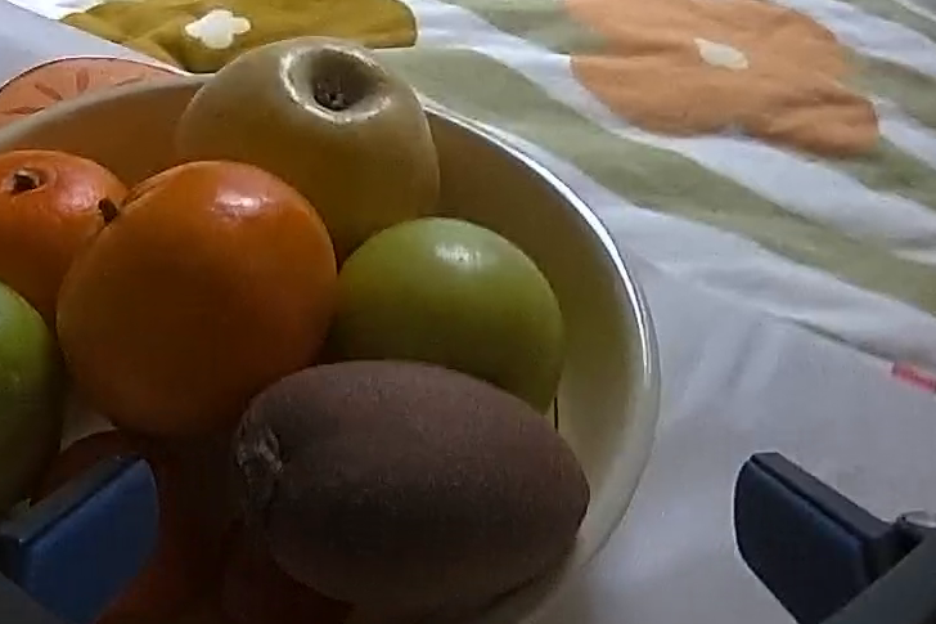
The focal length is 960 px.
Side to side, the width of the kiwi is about 43mm.
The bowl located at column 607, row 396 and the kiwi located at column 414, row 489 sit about 76mm from each other.
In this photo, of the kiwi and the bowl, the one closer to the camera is the kiwi.
